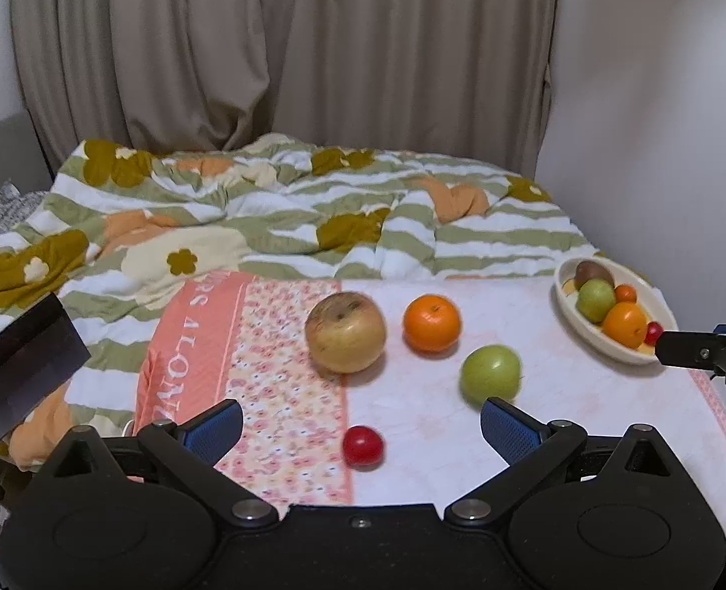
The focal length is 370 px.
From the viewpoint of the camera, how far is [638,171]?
0.843 metres

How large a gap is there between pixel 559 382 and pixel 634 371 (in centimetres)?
12.3

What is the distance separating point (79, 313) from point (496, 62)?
1614 millimetres

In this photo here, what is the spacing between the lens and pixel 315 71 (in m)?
1.209

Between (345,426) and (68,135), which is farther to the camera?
(68,135)

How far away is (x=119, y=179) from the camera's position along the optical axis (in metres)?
0.849

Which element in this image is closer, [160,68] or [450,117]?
[160,68]

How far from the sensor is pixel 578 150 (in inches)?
43.79

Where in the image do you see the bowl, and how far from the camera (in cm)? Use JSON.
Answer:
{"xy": [582, 333], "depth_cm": 37.3}

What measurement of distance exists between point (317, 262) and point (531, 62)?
1.231m

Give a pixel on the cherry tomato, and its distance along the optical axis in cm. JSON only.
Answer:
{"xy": [363, 446], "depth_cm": 25.6}

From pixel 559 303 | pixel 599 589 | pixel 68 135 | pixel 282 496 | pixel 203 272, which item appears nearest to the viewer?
pixel 599 589

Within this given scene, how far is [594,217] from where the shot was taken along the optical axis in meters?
1.083

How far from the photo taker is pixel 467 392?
30.5cm

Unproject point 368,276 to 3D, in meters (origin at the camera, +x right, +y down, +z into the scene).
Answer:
(0.010, -0.033, 0.676)

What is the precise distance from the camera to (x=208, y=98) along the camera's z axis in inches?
43.85

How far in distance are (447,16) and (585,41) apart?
20.35 inches

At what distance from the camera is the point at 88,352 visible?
1.803 feet

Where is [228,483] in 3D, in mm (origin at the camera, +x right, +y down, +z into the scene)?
(-28, 39, 67)
